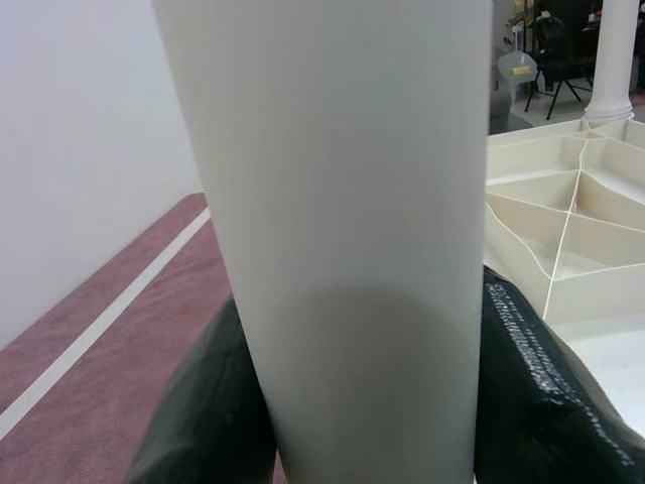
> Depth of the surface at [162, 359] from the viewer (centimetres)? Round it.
Looks like 34 cm.
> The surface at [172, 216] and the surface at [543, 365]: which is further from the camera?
It's the surface at [172, 216].
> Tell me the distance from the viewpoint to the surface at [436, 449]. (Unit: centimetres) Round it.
6 cm from the camera.
